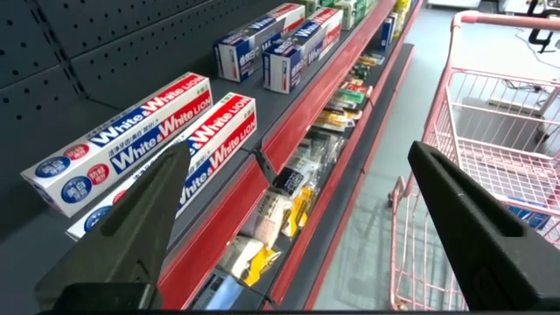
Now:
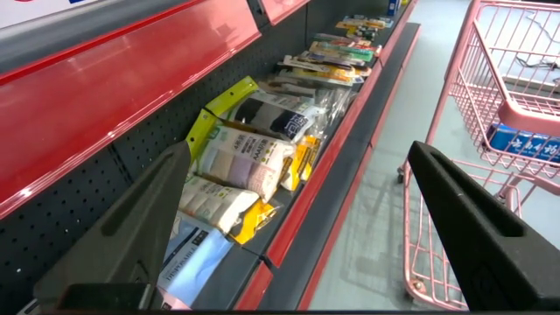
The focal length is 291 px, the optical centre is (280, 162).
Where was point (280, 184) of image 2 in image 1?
[281, 231]
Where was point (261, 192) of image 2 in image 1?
[265, 241]
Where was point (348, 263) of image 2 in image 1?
[341, 284]
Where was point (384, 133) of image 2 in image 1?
[377, 157]
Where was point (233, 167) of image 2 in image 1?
hidden
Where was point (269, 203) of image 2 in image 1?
[272, 249]
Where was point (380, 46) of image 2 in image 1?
[370, 87]
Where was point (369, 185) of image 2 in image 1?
[362, 208]
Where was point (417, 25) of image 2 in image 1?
[411, 46]
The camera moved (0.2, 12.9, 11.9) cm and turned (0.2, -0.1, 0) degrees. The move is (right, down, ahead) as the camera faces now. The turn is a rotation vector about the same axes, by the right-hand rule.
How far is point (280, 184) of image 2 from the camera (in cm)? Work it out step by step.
Same point in image 1: (281, 231)
Lens distortion: small
Corrected for the turn = (281, 231) rotated by (-0.2, 0.1, 0) degrees = (282, 232)
Shift in y = 232 - 184 = 48 px
Pixels from centre = 232 - 162 = 70 px
Depth = (focal length × move down - pixels from centre × move ahead) / shift = (291 × 12.9 - 70 × 11.9) / 48 = (3753.9 - 833) / 48 = 2920.9 / 48 = 60.9 cm
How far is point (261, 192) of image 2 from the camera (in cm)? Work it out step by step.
Same point in image 1: (265, 241)
Lens distortion: small
Corrected for the turn = (265, 241) rotated by (-0.2, 0.1, 0) degrees = (265, 242)
Shift in y = 242 - 192 = 50 px
Pixels from centre = 242 - 162 = 80 px
Depth = (focal length × move down - pixels from centre × move ahead) / shift = (291 × 12.9 - 80 × 11.9) / 50 = (3753.9 - 952) / 50 = 2801.9 / 50 = 56.0 cm
